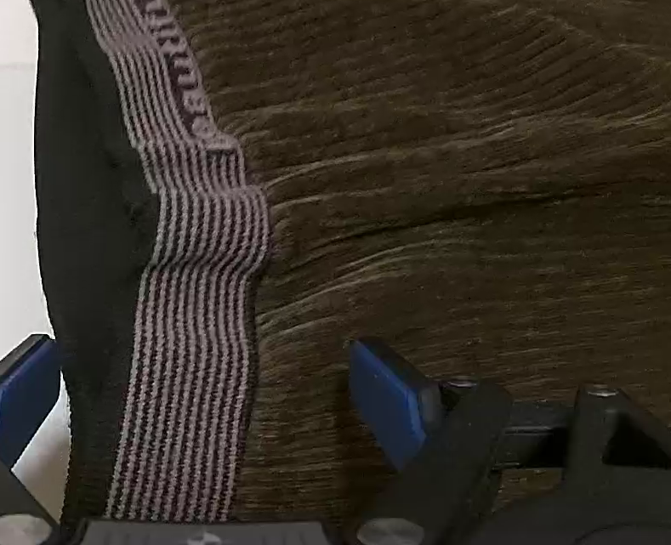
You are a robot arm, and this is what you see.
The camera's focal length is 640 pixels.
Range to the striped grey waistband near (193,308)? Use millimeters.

Around 189 mm.

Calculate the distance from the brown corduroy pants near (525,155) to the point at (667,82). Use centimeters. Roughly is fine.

Around 10 cm.

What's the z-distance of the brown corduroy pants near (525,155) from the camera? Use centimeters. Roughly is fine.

Around 24 cm.

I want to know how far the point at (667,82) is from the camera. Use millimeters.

Around 264 mm.

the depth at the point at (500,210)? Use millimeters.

Around 236 mm.

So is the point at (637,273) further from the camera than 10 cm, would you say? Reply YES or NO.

YES.

